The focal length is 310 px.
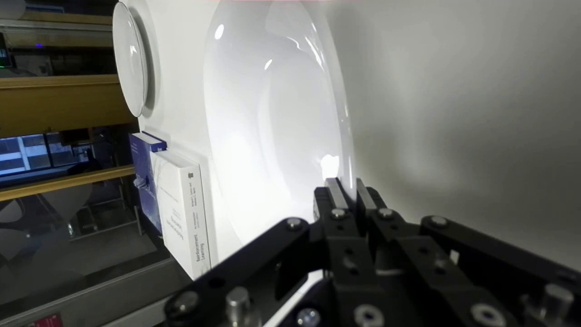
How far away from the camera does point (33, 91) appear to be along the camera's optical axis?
2864 millimetres

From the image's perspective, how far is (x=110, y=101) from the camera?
3.456 m

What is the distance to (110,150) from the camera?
5085 mm

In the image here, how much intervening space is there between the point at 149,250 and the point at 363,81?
14.583ft

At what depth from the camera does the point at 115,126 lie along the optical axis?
468.1 cm

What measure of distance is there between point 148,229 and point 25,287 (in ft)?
5.040

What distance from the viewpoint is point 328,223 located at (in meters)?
0.121

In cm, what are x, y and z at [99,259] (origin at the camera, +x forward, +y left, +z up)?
(380.1, 227.6, -117.5)

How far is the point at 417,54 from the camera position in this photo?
0.211 metres

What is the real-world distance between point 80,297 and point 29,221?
0.938 meters

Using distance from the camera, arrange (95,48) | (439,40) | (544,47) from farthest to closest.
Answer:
1. (95,48)
2. (439,40)
3. (544,47)

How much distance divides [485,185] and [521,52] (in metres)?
0.078

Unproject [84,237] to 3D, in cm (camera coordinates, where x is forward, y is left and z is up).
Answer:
(421.1, 273.1, -101.2)

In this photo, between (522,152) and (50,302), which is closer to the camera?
(522,152)

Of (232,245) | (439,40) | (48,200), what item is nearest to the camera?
(439,40)

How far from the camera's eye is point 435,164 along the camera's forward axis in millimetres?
216

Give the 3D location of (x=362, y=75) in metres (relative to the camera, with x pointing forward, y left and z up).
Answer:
(0.249, -0.062, 0.070)

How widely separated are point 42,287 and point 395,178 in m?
4.197

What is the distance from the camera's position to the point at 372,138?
0.832 feet

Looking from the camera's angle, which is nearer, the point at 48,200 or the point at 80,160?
the point at 48,200

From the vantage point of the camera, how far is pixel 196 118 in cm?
54.1

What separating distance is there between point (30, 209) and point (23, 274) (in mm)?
912

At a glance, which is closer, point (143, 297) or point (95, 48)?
point (95, 48)
